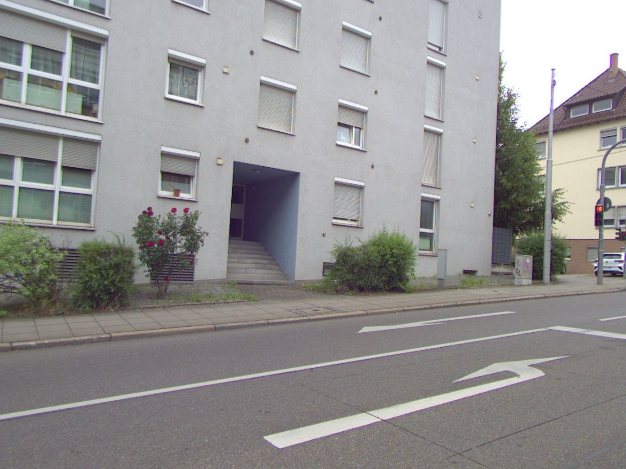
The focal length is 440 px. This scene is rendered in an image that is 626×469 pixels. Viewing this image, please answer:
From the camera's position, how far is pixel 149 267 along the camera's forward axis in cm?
1061

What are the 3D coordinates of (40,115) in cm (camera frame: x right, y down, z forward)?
(-677, -284, 1044)

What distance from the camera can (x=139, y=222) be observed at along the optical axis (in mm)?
10488

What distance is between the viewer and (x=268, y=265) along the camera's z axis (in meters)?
15.5

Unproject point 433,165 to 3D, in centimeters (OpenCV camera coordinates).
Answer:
(502, -281, 1923)

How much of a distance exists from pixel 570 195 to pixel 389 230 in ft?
97.6

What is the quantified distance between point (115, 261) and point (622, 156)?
3789cm

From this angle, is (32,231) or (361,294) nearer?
(32,231)

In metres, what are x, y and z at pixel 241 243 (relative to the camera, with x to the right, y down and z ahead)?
(-2.64, 0.33, 16.13)

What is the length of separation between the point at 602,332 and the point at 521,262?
1007 cm

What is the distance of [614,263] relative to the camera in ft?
101

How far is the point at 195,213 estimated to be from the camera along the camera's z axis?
1286cm

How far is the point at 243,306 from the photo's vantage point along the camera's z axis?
32.1ft

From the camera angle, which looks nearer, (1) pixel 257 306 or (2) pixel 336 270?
(1) pixel 257 306

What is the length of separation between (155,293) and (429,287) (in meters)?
8.50

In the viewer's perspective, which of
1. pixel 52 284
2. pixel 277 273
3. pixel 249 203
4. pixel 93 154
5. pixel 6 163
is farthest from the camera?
pixel 249 203

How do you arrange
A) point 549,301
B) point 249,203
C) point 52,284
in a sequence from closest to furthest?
point 52,284
point 549,301
point 249,203

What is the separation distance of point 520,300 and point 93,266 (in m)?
11.1

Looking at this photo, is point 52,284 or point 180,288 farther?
point 180,288

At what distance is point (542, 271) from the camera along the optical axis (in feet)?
60.9

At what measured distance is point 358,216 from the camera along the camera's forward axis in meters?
16.7

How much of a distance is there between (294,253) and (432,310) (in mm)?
5604

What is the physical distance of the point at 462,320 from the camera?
9143 millimetres
